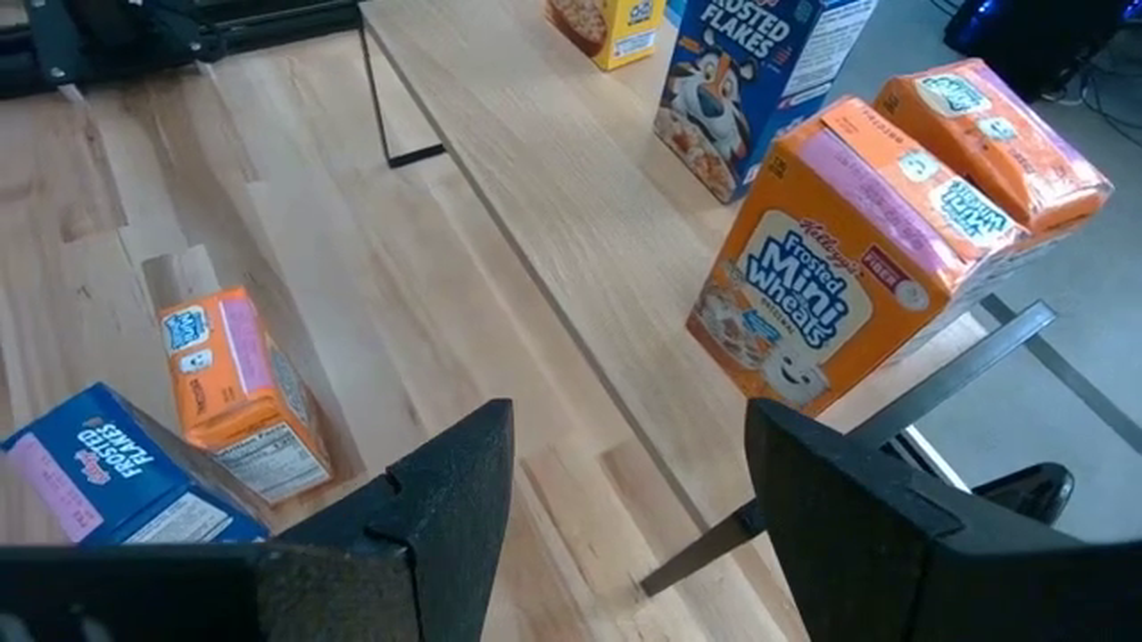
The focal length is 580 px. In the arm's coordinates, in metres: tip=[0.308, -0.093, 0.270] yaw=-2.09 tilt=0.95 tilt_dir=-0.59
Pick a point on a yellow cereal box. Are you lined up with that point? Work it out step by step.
Yellow cereal box: at (609, 27)
Going straight down, the gripper lands at: (552, 613)
Gap right in the picture ≈ 0.016 m
Gap up in the picture ≈ 0.302 m
Picture right, in the arm's axes = (cos(yaw), sin(yaw)) = (cos(-2.09), sin(-2.09)) = (-0.496, -0.868)
Picture up, in the arm's axes = (-sin(yaw), cos(yaw)) = (0.868, -0.496)
Move = gap right × picture right + gap up × picture up = 0.016 × (-0.496, -0.868) + 0.302 × (0.868, -0.496) = (0.254, -0.164) m
Target = tip + move = (0.308, -0.093) + (0.254, -0.164) = (0.562, -0.257) m
Length of the move = √(0.254² + (-0.164)²) = 0.302 m
Lined up (within 0.02 m)? 0.302 ≥ 0.02, so no
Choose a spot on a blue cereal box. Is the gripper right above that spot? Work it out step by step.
Blue cereal box: at (762, 47)
Going straight down, the gripper lands at: (552, 613)
Gap right in the picture ≈ 0.076 m
Gap up in the picture ≈ 0.202 m
Picture right, in the arm's axes = (cos(yaw), sin(yaw)) = (cos(-2.09), sin(-2.09)) = (-0.496, -0.868)
Picture up, in the arm's axes = (-sin(yaw), cos(yaw)) = (0.868, -0.496)
Move = gap right × picture right + gap up × picture up = 0.076 × (-0.496, -0.868) + 0.202 × (0.868, -0.496) = (0.138, -0.166) m
Target = tip + move = (0.308, -0.093) + (0.138, -0.166) = (0.446, -0.259) m
Length of the move = √(0.138² + (-0.166)²) = 0.216 m
Lined up (within 0.02 m)? 0.216 ≥ 0.02, so no
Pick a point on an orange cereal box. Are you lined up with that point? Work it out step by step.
Orange cereal box: at (953, 106)
Going straight down, the gripper lands at: (552, 613)
Gap right in the picture ≈ 0.118 m
Gap up in the picture ≈ 0.124 m
Picture right, in the arm's axes = (cos(yaw), sin(yaw)) = (cos(-2.09), sin(-2.09)) = (-0.496, -0.868)
Picture up, in the arm's axes = (-sin(yaw), cos(yaw)) = (0.868, -0.496)
Move = gap right × picture right + gap up × picture up = 0.118 × (-0.496, -0.868) + 0.124 × (0.868, -0.496) = (0.049, -0.164) m
Target = tip + move = (0.308, -0.093) + (0.049, -0.164) = (0.357, -0.257) m
Length of the move = √(0.049² + (-0.164)²) = 0.171 m
Lined up (within 0.02 m)? 0.171 ≥ 0.02, so no
